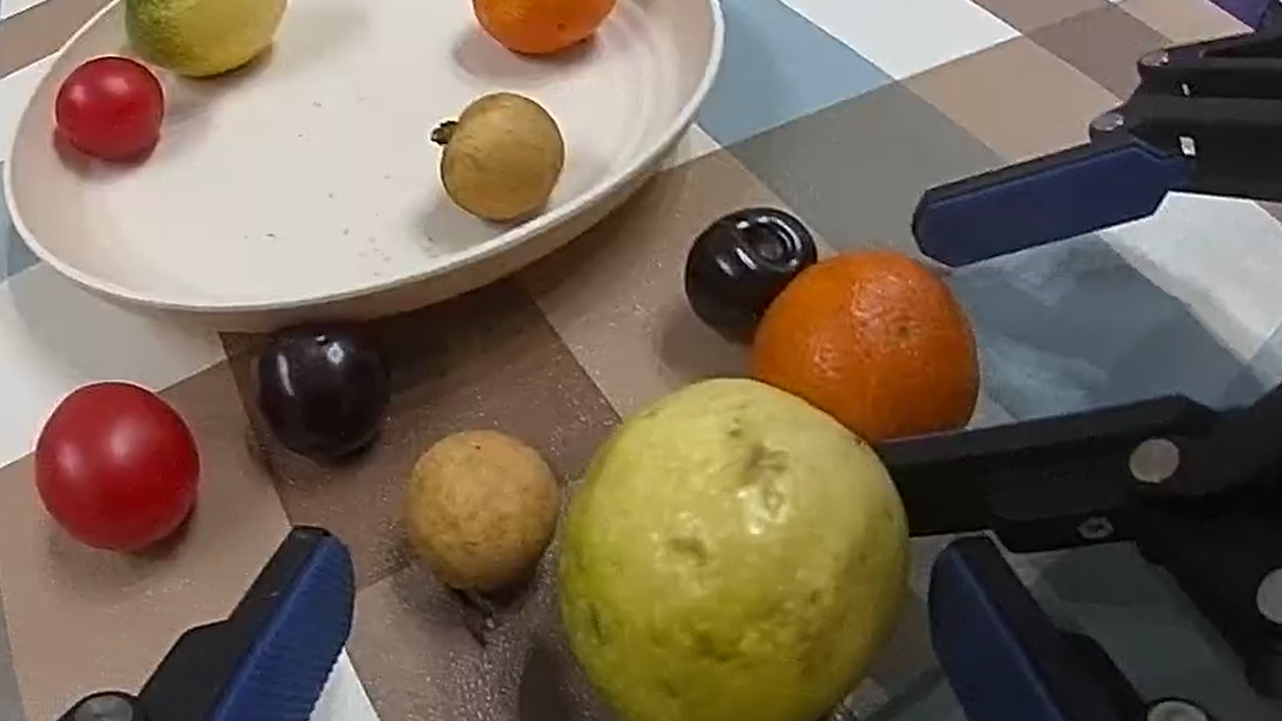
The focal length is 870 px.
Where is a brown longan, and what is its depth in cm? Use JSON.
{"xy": [505, 155], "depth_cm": 17.9}
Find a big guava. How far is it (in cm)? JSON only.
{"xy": [731, 565], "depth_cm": 9.8}
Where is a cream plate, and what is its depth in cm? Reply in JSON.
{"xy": [207, 254], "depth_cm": 19.0}
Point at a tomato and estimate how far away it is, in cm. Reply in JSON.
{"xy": [116, 466], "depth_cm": 12.7}
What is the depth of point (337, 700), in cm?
12.6
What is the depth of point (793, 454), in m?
0.106
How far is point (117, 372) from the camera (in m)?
0.170
